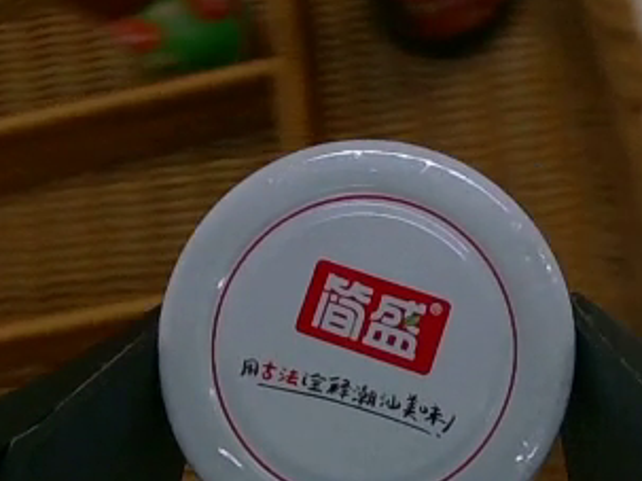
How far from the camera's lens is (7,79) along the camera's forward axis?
1.373ft

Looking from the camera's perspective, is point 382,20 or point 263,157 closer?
point 382,20

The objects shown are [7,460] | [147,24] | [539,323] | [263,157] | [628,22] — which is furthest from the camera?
[263,157]

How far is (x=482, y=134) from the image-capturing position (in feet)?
1.110

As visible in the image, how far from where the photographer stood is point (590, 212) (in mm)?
314

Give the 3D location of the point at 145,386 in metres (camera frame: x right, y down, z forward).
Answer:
(-0.024, 0.020, 0.120)

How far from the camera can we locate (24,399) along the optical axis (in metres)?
0.103

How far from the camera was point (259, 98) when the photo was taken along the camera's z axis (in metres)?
0.337

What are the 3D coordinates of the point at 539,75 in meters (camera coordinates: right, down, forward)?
(0.091, -0.069, 0.337)

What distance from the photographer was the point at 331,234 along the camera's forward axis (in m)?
0.122

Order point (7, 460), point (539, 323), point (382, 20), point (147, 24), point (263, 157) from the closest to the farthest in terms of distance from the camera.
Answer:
point (7, 460)
point (539, 323)
point (147, 24)
point (382, 20)
point (263, 157)

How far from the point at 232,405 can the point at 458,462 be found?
0.107 ft

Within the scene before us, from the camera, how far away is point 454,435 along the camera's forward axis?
0.375 feet

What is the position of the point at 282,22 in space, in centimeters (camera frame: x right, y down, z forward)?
(-1.4, -8.3, 31.8)

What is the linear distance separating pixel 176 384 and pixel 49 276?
0.277 meters

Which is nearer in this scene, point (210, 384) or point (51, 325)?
point (210, 384)

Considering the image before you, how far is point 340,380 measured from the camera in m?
0.118

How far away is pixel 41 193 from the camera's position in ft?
1.291

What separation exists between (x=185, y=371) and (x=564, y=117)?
0.813 ft

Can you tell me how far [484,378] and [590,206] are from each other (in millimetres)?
217

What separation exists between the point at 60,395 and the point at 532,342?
0.062 m

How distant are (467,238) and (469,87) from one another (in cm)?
23.9

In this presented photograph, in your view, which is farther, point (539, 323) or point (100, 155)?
point (100, 155)
